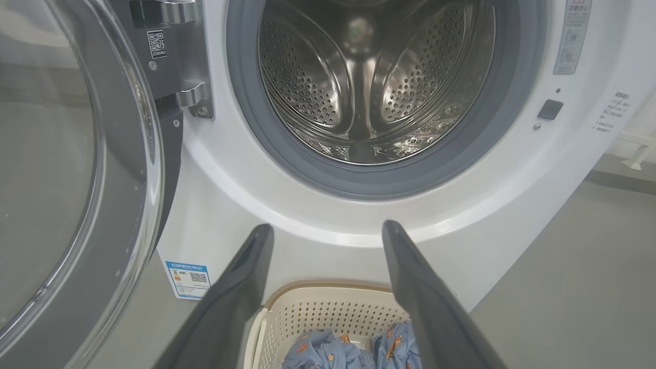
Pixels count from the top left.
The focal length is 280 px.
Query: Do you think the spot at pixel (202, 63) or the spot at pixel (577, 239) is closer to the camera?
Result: The spot at pixel (202, 63).
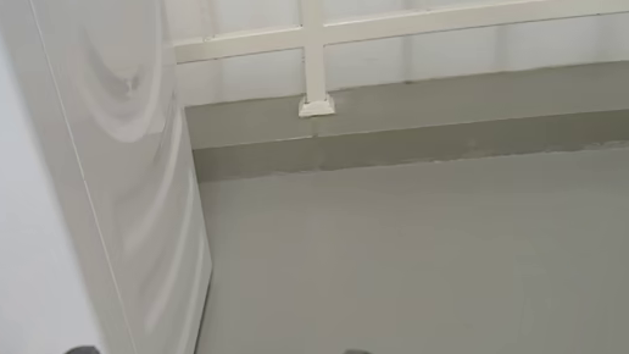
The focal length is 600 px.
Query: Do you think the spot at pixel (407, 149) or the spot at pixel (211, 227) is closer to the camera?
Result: The spot at pixel (211, 227).
